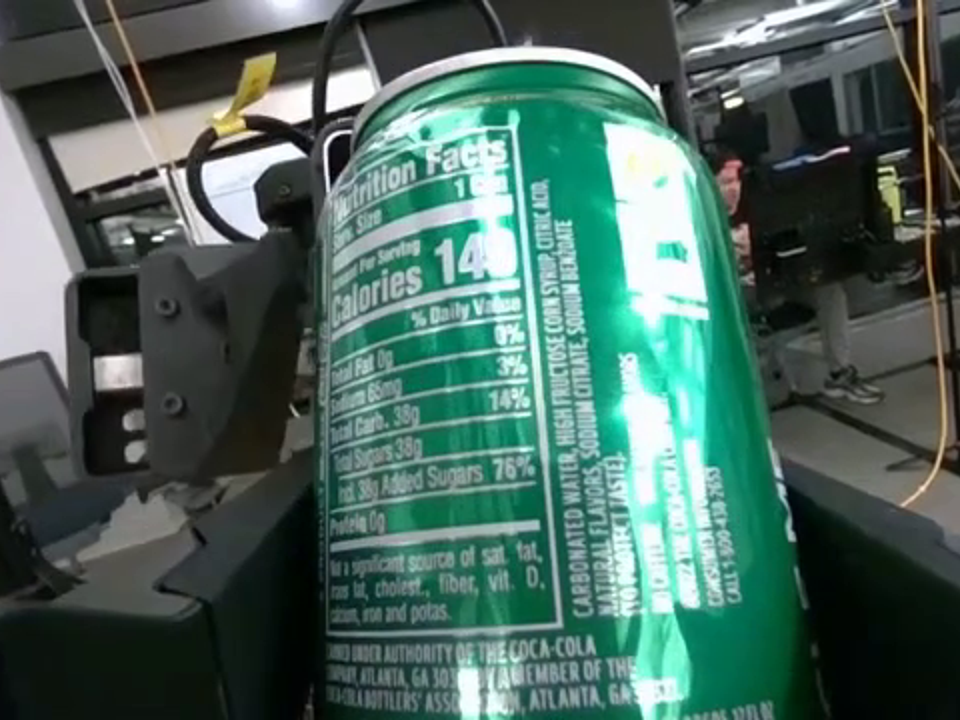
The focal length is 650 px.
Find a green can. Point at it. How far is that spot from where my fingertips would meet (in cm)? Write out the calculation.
Where the fingertips would meet: at (559, 468), depth ≈ 10.9 cm
Green can: at (543, 381), depth ≈ 7.4 cm
Ahead = object depth - fingertip depth = 7.4 - 10.9 = -3.5 cm
Right of the fingertips ≈ -0.5 cm
Down from the fingertips ≈ -1.6 cm
Total distance = √(ahead² + right² + down²) = √((-3.5)² + (-0.5)² + (-1.6)²) = 3.9 cm
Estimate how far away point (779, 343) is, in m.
3.403
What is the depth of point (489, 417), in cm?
7.3
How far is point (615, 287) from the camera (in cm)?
7.9
